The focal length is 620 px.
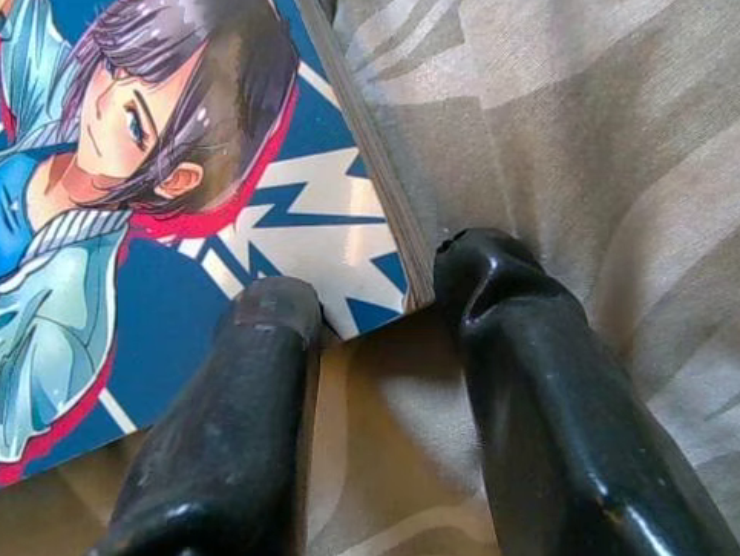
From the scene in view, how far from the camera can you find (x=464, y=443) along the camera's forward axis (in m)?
0.10

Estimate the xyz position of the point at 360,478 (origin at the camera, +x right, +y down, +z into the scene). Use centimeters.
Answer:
(-0.2, 3.7, 11.2)

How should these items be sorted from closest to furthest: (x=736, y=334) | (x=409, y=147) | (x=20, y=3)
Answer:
(x=736, y=334) < (x=409, y=147) < (x=20, y=3)

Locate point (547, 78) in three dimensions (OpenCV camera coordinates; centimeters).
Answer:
(2.6, -3.0, 9.1)

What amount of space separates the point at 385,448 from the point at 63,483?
0.254 feet

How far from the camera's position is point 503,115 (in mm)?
96

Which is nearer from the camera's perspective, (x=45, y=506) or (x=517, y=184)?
(x=517, y=184)

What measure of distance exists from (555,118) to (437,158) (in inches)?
0.80

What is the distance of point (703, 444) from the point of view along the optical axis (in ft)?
0.28

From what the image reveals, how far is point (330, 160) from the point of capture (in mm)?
101

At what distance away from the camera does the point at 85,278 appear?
0.12 metres

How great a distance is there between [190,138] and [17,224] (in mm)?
53

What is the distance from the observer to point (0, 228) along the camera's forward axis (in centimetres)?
14.0

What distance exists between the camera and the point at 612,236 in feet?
0.29

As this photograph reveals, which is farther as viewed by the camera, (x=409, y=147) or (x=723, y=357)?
(x=409, y=147)

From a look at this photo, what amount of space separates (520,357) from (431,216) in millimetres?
36

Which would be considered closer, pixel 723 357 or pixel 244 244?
pixel 723 357

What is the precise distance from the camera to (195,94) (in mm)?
114

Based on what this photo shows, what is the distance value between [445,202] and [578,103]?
26mm

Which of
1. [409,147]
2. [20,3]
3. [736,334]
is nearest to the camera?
[736,334]

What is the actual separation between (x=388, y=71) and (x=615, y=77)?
0.127ft

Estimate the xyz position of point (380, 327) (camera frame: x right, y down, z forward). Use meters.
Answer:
(0.002, 0.009, 0.106)

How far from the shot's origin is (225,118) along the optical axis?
0.362 ft
